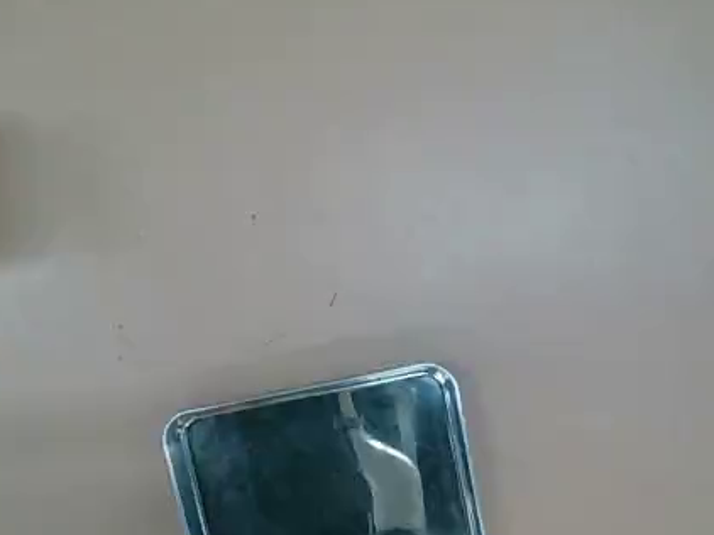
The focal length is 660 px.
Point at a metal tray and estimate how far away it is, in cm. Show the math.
Location: (324, 495)
Edge pixels: (183, 520), (471, 468)
Span in the image = √((471 - 183)² + (520 - 468)²) = 293 px
True span ≈ 26.8 cm
Depth = focal length × true span / span in the image = 660 × 26.8 / 293 = 60.4 cm
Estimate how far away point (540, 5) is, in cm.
55.4
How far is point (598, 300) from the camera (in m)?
0.58
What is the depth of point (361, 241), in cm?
57.7
